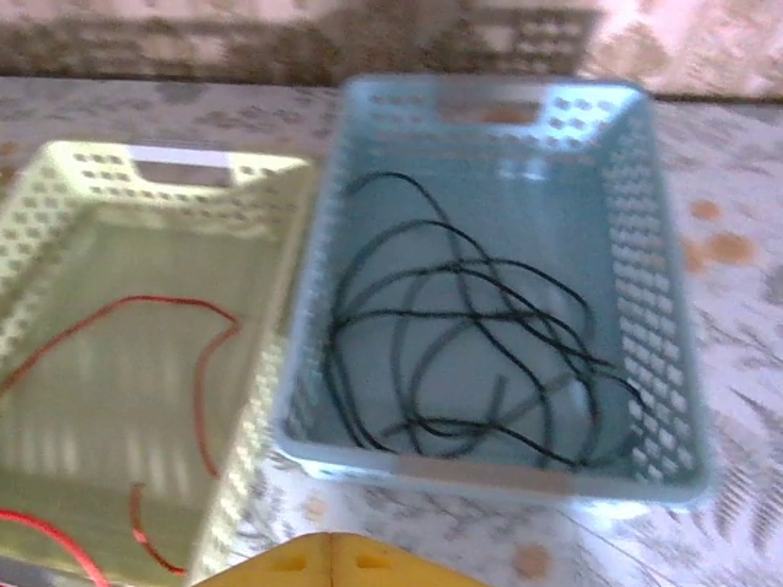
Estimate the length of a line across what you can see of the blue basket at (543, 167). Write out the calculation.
Real span ≈ 20.4 cm
Edges: (302, 277), (682, 296)
Span in pixels = √((682 - 302)² + (296 - 277)²) = 380 px
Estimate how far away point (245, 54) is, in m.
0.543
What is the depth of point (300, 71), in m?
0.548
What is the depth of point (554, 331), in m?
0.384
